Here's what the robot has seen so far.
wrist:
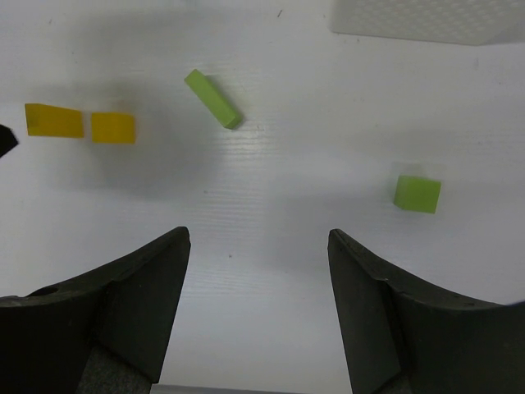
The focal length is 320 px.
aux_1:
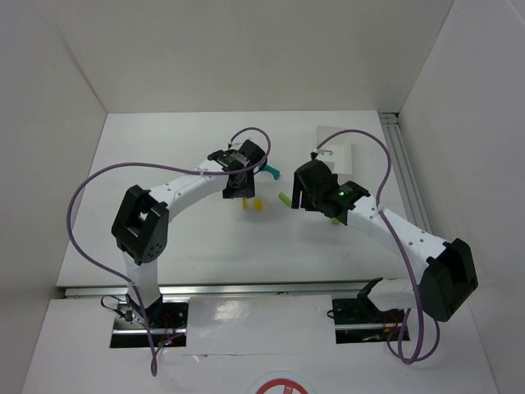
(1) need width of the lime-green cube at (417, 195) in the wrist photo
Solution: 3.3 cm
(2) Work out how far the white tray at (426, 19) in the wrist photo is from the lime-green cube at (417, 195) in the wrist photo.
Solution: 12.2 cm
